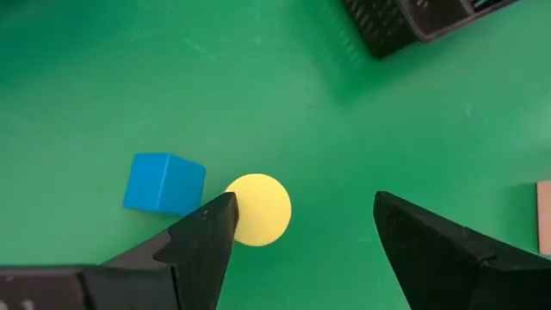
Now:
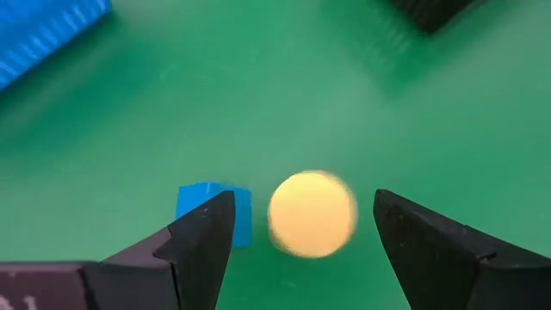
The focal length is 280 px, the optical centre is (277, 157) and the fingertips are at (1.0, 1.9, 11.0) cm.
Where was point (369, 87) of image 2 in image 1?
[323, 92]
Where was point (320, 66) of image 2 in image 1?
[284, 64]
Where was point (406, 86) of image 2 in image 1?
[355, 97]
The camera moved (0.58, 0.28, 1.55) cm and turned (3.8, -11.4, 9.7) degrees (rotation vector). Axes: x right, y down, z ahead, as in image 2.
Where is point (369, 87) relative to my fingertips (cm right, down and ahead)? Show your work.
In image 1: (323, 92)
Lens distortion: small
Corrected for the turn = (323, 92) rotated by (-3.8, 11.4, -9.7) degrees = (371, 97)
Shift in y = 97 - 87 = 10 px
Pixels from centre = 97 - 157 = -60 px
Depth = (focal length × move down - pixels from centre × move ahead) / shift = (280 × 0.28 - (-60) × 1.55) / 10 = (78.4 - (-93)) / 10 = 171.4 / 10 = 17.1 cm
Right of the camera = (x - centre x) × depth / focal length = (369 - 277) × 17.1 / 280 = 5.6 cm
Down from the camera = (y - centre y) × depth / focal length = (87 - 157) × 17.1 / 280 = -4.3 cm
From the fingertips = (right, down, depth) - fingertips = (5.6, -4.3, 17.1) - (1.0, 1.9, 11.0) = (4.6, -6.2, 6.1) cm
Between the fingers? no
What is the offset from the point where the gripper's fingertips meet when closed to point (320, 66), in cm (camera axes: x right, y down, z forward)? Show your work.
In image 1: (284, 64)
Lens distortion: small
Corrected for the turn = (284, 64) rotated by (-3.8, 11.4, -9.7) degrees = (325, 78)
Shift in y = 78 - 66 = 12 px
Pixels from centre = 78 - 157 = -79 px
Depth = (focal length × move down - pixels from centre × move ahead) / shift = (280 × 0.28 - (-79) × 1.55) / 12 = (78.4 - (-122.45)) / 12 = 200.85 / 12 = 16.7 cm
Right of the camera = (x - centre x) × depth / focal length = (320 - 277) × 16.7 / 280 = 2.6 cm
Down from the camera = (y - centre y) × depth / focal length = (66 - 157) × 16.7 / 280 = -5.4 cm
From the fingertips = (right, down, depth) - fingertips = (2.6, -5.4, 16.7) - (1.0, 1.9, 11.0) = (1.6, -7.3, 5.7) cm
Between the fingers? no
